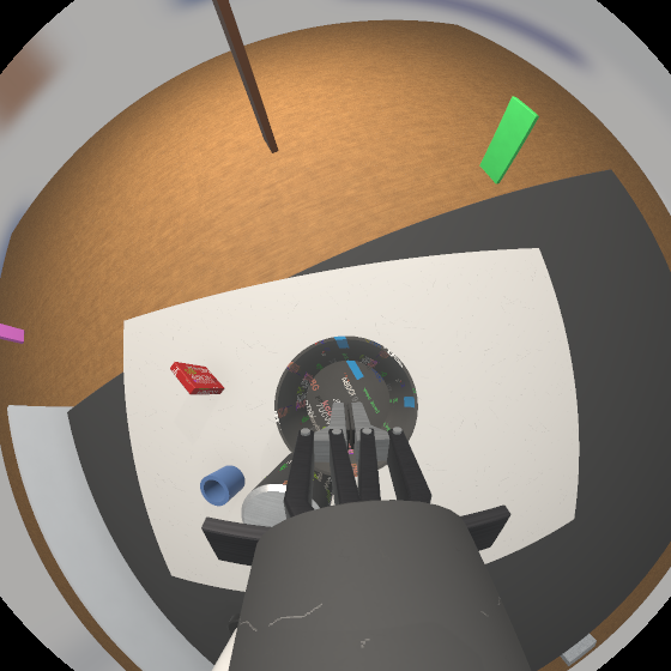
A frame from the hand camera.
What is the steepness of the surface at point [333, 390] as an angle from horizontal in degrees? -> 0 deg.
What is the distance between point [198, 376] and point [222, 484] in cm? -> 12 centimetres.
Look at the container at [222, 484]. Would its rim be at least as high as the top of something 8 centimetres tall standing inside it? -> No.
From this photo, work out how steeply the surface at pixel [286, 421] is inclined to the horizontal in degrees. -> 85 deg.
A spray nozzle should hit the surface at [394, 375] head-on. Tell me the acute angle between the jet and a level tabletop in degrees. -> 9 deg.
